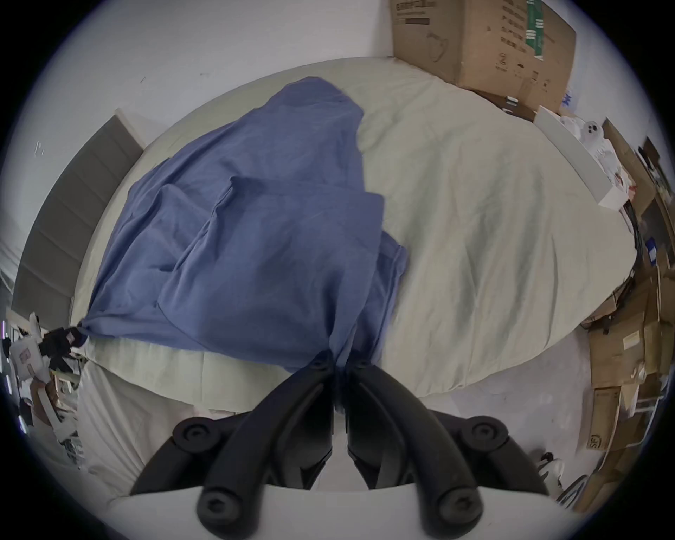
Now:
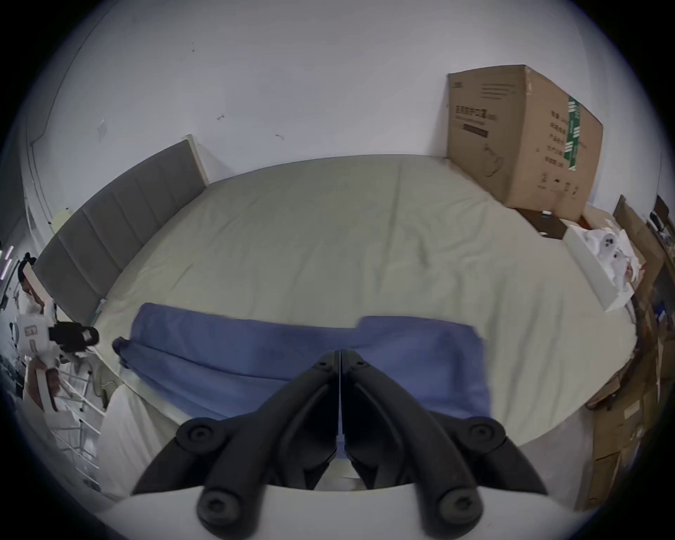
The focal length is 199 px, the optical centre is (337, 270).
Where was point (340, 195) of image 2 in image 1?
[256, 102]
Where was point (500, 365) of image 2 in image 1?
[451, 236]
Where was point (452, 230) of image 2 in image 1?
[379, 100]
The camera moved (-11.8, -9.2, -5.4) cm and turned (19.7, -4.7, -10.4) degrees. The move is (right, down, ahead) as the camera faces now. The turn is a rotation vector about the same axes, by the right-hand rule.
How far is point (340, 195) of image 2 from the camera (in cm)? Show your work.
Match in image 1: (256, 102)
Lens distortion: too large to triangulate
Estimated depth ≈ 58.9 cm
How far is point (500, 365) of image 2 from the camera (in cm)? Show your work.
Match in image 1: (451, 236)
Lens distortion: too large to triangulate
Estimated depth ≈ 19.9 cm
